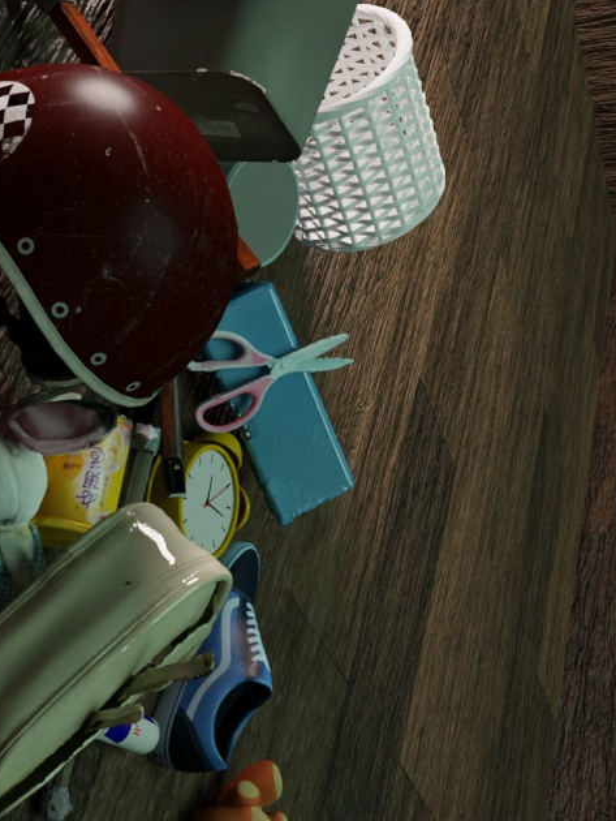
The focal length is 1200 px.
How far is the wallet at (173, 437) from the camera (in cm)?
105.1
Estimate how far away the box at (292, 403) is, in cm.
120.5
